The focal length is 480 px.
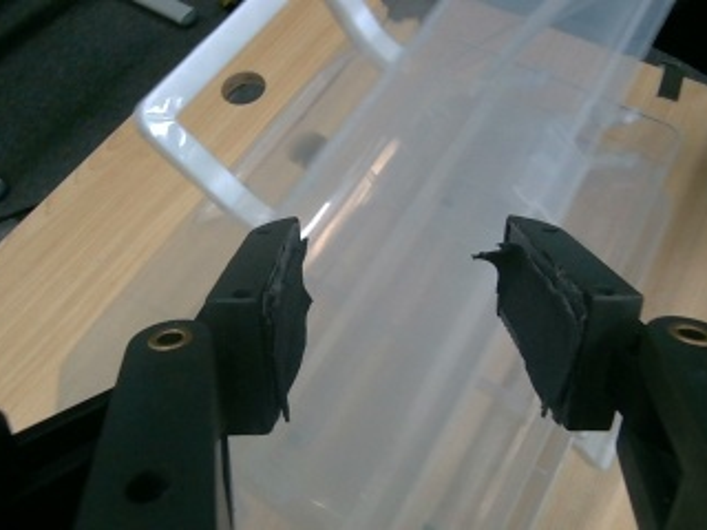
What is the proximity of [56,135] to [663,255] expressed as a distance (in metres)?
1.54

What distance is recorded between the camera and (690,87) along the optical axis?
49.2cm

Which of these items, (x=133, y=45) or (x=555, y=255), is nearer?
(x=555, y=255)

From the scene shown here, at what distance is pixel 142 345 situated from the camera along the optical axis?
0.07m

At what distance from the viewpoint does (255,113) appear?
52.0 cm

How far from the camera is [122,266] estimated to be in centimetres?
45.1

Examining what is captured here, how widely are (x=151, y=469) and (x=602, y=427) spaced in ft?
0.24

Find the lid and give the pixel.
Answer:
(476, 166)

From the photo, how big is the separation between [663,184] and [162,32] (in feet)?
5.20

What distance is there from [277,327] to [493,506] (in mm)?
330

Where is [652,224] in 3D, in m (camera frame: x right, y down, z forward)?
(0.274, -0.037, 0.428)

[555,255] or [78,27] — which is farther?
[78,27]

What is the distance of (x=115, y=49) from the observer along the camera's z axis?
5.025 ft

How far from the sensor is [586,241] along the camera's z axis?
0.43 m

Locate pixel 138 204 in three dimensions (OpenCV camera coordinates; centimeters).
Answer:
(-21.2, -6.0, 47.9)

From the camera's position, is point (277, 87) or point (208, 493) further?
point (277, 87)

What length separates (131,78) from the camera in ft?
4.85

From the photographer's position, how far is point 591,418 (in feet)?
0.27
